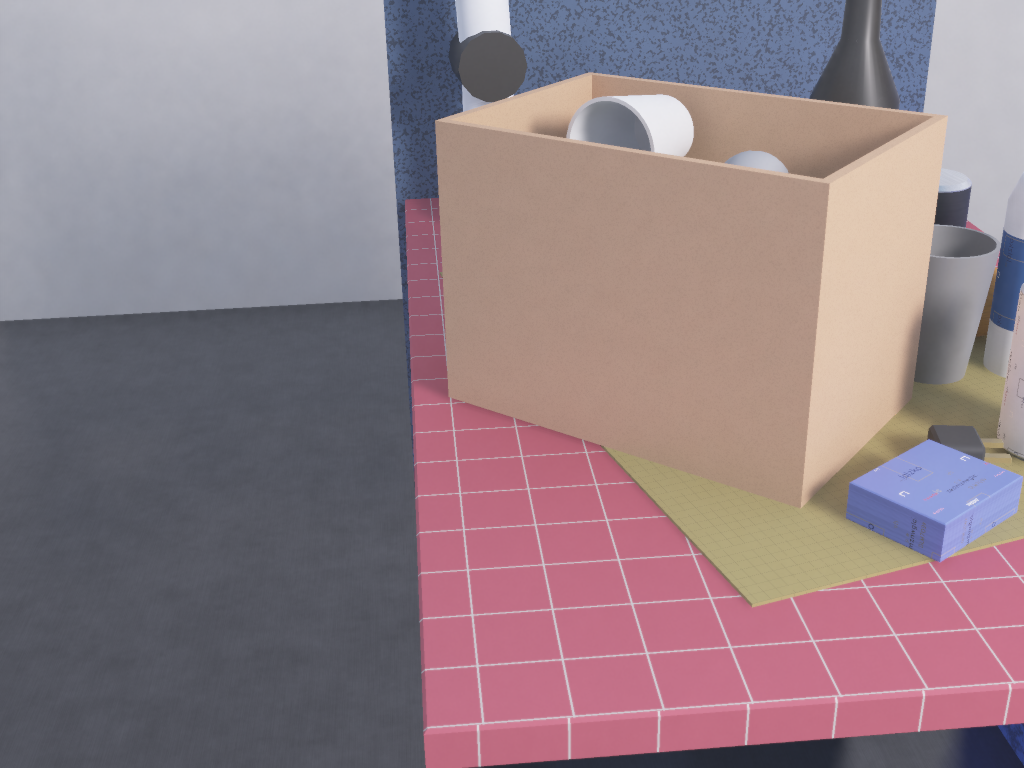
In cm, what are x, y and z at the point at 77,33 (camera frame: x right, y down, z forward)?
(-105.7, -85.3, 301.4)

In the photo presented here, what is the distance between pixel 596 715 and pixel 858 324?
334 mm

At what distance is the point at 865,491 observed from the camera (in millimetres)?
784

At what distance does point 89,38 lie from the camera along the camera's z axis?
3022mm

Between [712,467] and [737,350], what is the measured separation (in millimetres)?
92

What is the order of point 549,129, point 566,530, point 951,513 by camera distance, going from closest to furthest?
point 951,513 < point 566,530 < point 549,129

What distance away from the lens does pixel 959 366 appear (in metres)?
0.978

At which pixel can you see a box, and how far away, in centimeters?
[933,499], 76.9 centimeters

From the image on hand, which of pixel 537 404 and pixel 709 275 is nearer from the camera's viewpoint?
pixel 709 275

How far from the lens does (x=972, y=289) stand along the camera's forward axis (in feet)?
3.084

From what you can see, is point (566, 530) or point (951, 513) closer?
point (951, 513)

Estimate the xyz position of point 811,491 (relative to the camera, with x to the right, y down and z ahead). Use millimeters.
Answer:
(200, 72, 825)

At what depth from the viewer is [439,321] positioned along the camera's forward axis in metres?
1.130

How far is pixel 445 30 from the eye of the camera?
1399mm

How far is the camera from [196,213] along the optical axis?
127.18 inches

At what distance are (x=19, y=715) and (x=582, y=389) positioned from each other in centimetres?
134.4

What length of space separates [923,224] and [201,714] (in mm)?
1375

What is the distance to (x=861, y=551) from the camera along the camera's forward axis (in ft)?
2.522
